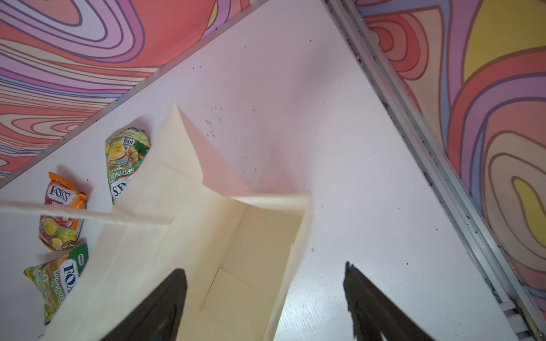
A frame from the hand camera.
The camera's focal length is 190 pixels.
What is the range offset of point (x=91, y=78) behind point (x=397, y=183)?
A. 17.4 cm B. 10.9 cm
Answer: B. 10.9 cm
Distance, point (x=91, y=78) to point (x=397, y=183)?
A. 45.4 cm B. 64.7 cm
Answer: B. 64.7 cm
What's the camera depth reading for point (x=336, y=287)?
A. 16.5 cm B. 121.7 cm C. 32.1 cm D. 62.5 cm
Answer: C. 32.1 cm
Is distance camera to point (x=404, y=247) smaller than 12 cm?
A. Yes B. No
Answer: B. No
